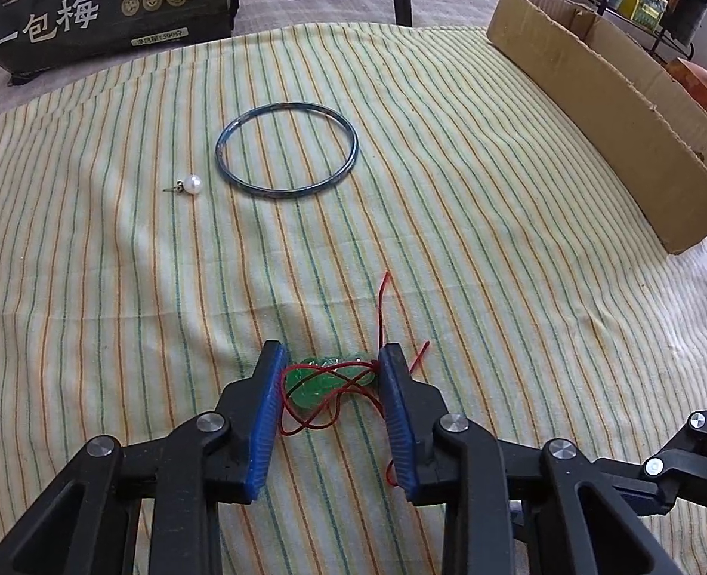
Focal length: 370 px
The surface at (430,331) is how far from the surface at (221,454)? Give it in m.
Close to 0.089 m.

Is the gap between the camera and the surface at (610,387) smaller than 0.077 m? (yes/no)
no

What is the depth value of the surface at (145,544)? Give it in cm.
Approximately 8.8 cm.

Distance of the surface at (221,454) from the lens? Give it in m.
It's 0.074 m away.

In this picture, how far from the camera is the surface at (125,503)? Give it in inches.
It's about 2.4 in away.

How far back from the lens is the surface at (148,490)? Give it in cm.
Maybe 6.7 cm.

